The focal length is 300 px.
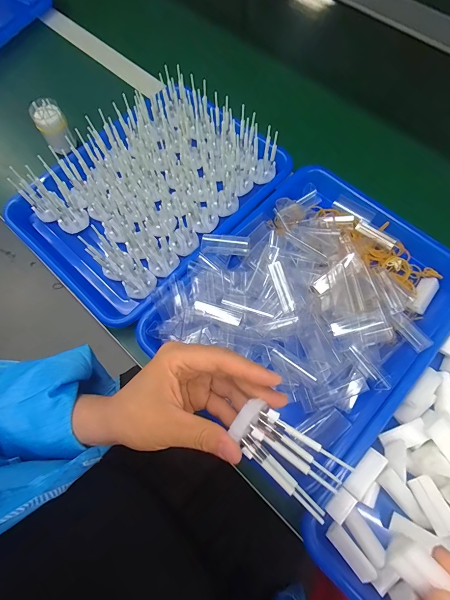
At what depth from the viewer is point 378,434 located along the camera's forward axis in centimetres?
29.8

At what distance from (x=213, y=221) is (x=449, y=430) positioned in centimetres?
34.0

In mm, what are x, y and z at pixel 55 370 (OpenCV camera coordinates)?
(-149, 62, 266)

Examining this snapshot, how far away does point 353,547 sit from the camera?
274 millimetres

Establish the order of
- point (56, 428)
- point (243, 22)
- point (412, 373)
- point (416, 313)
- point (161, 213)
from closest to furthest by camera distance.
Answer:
point (56, 428), point (412, 373), point (416, 313), point (161, 213), point (243, 22)

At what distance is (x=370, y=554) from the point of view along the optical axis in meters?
0.27

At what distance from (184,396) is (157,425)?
4.2 centimetres

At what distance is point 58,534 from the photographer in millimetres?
288

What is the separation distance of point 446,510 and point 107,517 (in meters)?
0.32

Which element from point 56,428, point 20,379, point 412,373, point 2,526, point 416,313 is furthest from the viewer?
point 416,313

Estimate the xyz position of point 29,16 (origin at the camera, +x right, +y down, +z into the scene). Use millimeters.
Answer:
(-381, -552, 591)

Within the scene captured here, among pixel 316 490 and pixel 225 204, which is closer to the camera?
pixel 316 490

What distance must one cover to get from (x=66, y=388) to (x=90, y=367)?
4.0cm

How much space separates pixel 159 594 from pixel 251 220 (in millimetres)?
414

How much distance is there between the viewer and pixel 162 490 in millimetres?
338

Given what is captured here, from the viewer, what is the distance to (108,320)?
1.139 feet

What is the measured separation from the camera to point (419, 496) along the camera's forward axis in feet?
0.93

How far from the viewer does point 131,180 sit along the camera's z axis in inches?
16.48

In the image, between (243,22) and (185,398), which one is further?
(243,22)

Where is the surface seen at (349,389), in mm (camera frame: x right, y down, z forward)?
(129, 92, 314)

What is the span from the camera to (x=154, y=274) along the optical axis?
1.243 feet

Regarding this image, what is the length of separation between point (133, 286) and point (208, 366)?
19.1 centimetres

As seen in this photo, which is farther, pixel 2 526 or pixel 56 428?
pixel 56 428
